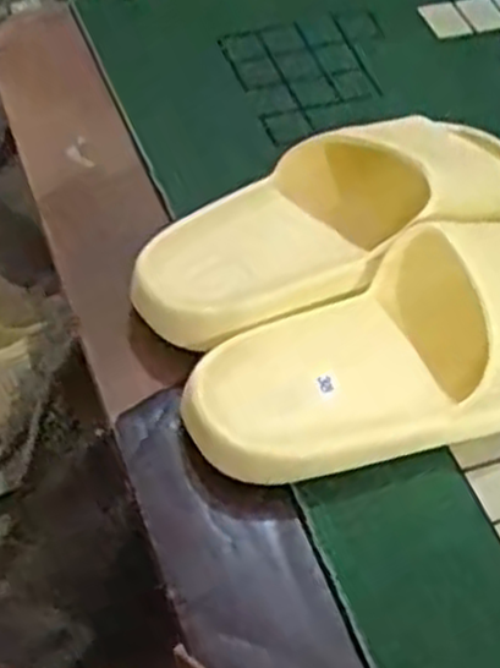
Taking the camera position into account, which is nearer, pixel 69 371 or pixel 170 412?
pixel 170 412

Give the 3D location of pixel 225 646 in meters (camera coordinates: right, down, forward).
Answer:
(-0.011, 0.136, 0.399)

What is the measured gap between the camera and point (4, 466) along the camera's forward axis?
0.656 metres

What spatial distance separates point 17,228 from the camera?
101.6cm

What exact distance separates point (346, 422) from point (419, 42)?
1.254 ft

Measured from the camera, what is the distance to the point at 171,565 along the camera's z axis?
1.392 feet

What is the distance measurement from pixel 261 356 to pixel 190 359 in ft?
0.125

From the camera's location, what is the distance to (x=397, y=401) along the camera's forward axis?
1.504ft

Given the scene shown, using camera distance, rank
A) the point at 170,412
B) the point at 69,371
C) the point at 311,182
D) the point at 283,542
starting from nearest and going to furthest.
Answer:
1. the point at 283,542
2. the point at 170,412
3. the point at 311,182
4. the point at 69,371

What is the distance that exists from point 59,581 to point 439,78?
0.472 metres

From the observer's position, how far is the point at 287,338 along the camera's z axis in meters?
0.477

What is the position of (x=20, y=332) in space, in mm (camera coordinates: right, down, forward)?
(-195, -1, 806)

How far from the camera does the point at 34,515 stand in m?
0.663

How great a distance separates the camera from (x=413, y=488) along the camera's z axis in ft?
1.467

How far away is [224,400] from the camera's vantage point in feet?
1.472

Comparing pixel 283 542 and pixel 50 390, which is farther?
pixel 50 390

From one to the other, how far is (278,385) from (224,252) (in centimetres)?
8.2

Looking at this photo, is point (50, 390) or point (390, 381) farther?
point (50, 390)

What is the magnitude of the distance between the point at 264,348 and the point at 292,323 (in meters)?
0.022

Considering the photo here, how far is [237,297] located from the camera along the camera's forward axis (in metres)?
0.482

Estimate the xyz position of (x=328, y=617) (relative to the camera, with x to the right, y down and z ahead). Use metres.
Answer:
(0.034, 0.124, 0.401)

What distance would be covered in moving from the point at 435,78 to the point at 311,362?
35.0 centimetres

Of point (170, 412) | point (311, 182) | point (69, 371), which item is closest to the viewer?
point (170, 412)
